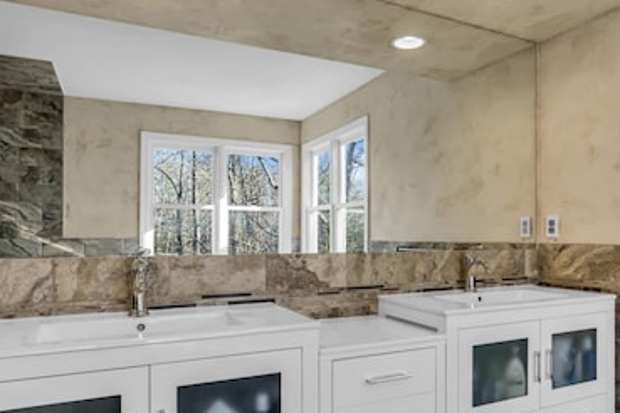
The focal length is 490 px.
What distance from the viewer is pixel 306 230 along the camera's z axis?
2.02 m

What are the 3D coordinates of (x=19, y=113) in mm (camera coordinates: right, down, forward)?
(-936, -296, 1754)

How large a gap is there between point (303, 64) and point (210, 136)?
0.55m

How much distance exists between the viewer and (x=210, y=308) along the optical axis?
6.05ft

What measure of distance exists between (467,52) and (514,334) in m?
1.46

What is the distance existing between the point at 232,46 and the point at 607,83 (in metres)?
1.72

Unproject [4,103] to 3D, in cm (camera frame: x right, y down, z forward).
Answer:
(-98, -33, 175)

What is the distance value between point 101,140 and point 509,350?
169 centimetres

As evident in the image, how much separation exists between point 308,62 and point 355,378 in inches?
52.6

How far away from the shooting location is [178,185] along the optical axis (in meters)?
1.86

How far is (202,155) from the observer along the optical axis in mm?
1896

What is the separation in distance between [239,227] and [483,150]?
4.62 feet

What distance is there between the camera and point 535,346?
6.09ft

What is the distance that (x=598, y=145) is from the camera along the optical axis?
2.24 metres

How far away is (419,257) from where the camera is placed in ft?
7.52

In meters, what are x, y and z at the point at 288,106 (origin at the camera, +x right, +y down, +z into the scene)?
(-0.08, -0.40, 2.03)

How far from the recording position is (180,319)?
5.66 ft

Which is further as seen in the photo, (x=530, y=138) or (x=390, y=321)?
(x=530, y=138)

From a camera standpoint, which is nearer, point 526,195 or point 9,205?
point 9,205

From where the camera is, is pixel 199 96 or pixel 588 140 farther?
pixel 588 140

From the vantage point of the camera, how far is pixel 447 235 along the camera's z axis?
240 centimetres
